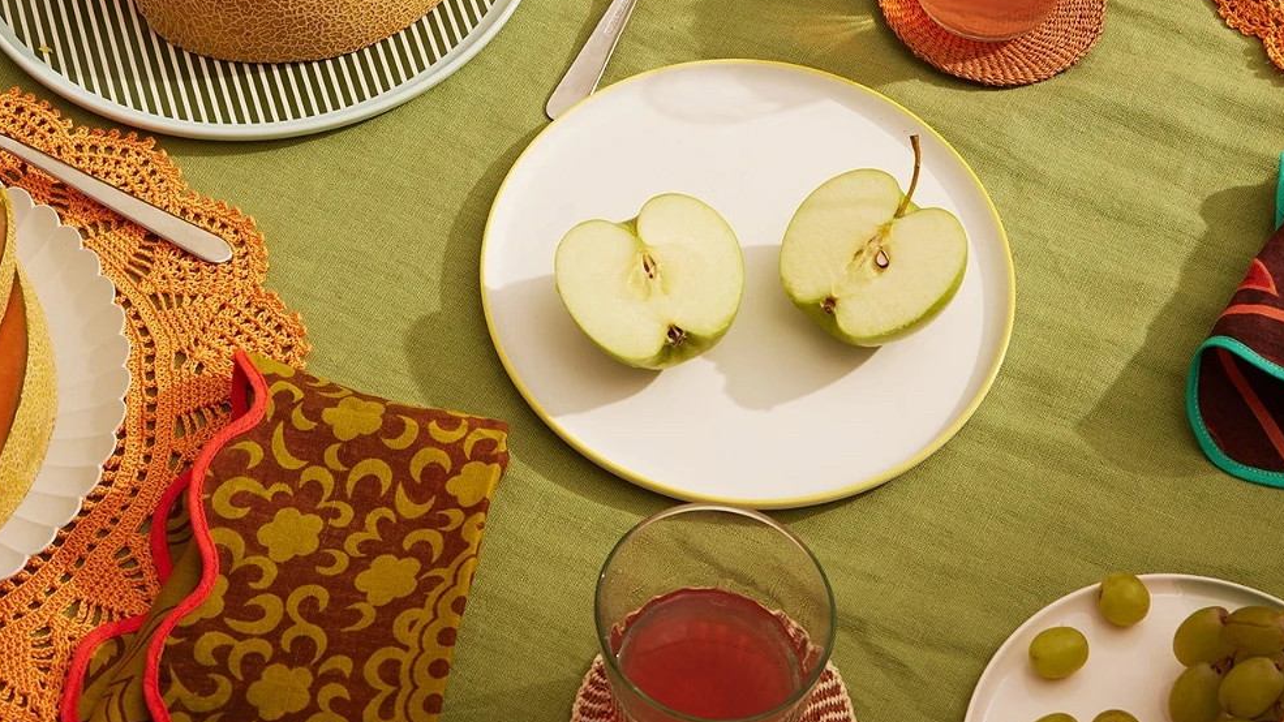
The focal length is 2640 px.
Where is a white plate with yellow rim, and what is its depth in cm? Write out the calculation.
Pixel: (772, 351)
Endpoints: (505, 181), (979, 403)
Apparent size = sqrt((979 - 505)^2 + (403 - 181)^2) = 523 px
Actual size ≈ 21.3 cm
Distance from the camera = focal length * actual size / apparent size = 2640 * 21.3 / 523 = 107.5 cm
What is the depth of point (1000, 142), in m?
1.140
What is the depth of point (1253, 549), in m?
1.035
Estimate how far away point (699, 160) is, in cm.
112.1
